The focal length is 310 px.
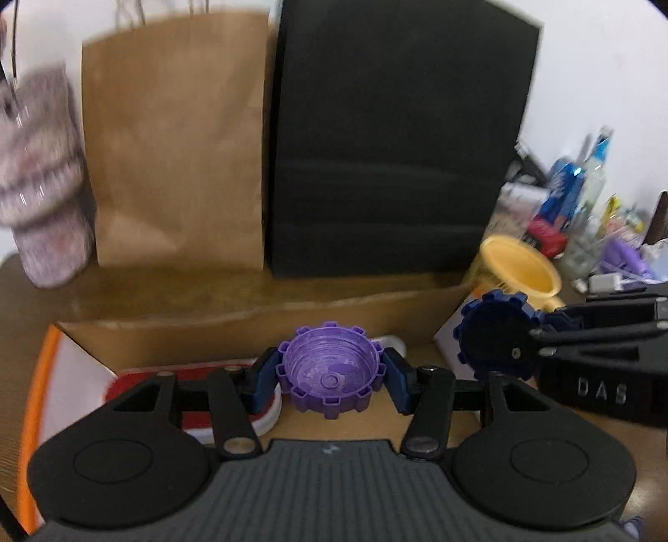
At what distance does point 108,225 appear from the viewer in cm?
28.0

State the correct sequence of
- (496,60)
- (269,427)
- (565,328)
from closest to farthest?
(565,328), (269,427), (496,60)

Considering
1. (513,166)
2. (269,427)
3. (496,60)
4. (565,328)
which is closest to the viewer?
(565,328)

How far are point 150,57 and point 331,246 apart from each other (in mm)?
262

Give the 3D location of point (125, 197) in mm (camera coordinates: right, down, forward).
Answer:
(-216, -85, 266)

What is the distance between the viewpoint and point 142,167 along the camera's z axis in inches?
9.80

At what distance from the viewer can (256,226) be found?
30.1cm

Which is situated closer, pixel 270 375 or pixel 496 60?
pixel 270 375

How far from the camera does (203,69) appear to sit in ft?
0.69

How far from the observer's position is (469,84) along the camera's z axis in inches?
8.84

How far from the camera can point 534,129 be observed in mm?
386

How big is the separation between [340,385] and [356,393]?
0.02 metres

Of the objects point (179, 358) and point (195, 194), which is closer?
point (179, 358)

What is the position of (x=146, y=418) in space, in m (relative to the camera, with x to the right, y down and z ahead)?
(-0.046, 0.035, 0.061)

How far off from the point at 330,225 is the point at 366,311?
0.359ft

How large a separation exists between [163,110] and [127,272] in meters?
0.18

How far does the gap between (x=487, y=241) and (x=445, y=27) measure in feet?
0.70

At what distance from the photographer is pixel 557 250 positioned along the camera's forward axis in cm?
44.2

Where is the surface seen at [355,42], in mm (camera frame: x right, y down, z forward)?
(18, -183, 191)

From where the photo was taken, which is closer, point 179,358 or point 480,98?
point 179,358

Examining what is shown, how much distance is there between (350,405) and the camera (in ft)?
0.42

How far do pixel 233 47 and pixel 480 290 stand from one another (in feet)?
0.98

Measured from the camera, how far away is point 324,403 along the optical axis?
124 mm
